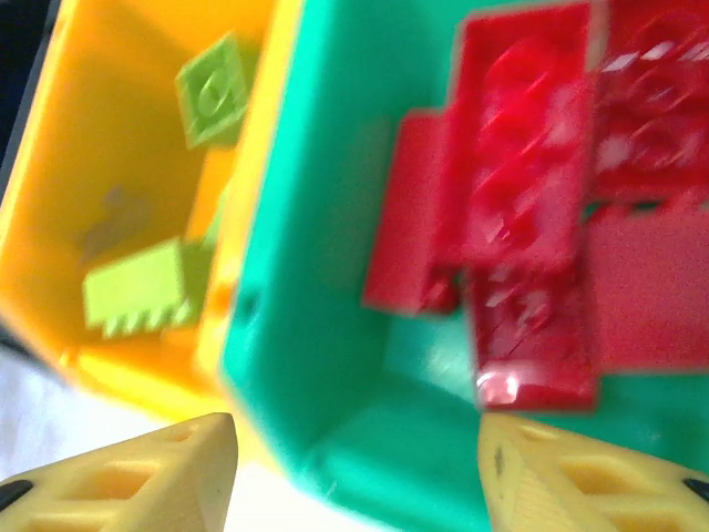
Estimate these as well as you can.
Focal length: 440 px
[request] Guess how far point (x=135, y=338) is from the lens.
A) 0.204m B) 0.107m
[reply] A
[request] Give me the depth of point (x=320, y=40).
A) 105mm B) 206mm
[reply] A
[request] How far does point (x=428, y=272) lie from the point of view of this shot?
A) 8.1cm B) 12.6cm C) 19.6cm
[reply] B
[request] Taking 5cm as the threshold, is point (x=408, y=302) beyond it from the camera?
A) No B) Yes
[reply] B
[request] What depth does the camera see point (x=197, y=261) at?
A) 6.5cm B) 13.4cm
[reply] B
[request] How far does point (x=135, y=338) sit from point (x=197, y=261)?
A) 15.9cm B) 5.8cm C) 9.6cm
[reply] C
